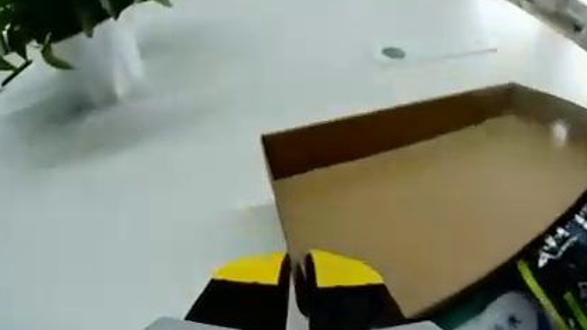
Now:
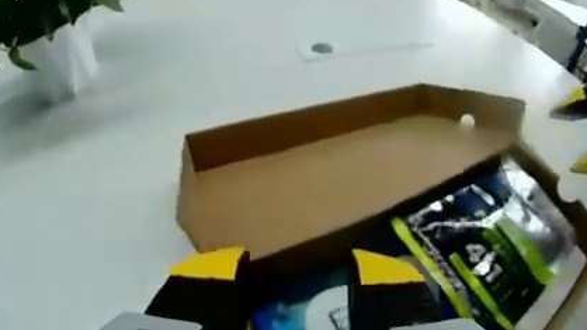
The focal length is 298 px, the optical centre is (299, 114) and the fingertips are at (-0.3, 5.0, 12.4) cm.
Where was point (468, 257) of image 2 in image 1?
[579, 294]
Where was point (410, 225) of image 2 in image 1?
[533, 262]
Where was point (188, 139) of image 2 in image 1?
[265, 142]
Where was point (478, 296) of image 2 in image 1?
out of view
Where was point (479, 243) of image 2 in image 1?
out of view
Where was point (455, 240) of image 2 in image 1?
[569, 277]
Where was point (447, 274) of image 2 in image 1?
[562, 313]
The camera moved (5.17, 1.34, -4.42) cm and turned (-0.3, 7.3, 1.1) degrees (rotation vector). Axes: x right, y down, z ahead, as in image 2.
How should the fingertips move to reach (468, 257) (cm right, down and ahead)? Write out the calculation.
Match in image 1: (579, 294)
Lens distortion: too large to triangulate
Depth ~ 16.2 cm
Right of the camera ~ 11.5 cm
Down from the camera ~ 9.7 cm
Offset = (right, down, depth) - fingertips = (11.5, 9.7, 16.2) - (-0.3, 5.0, 12.4) = (11.8, 4.7, 3.8) cm
Between the fingers? no
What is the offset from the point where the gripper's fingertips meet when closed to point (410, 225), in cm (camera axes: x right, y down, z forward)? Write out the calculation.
Match in image 1: (533, 262)
Lens distortion: too large to triangulate
Depth ~ 18.7 cm
Right of the camera ~ 7.8 cm
Down from the camera ~ 7.7 cm
Offset = (right, down, depth) - fingertips = (7.8, 7.7, 18.7) - (-0.3, 5.0, 12.4) = (8.1, 2.7, 6.3) cm
Between the fingers? no
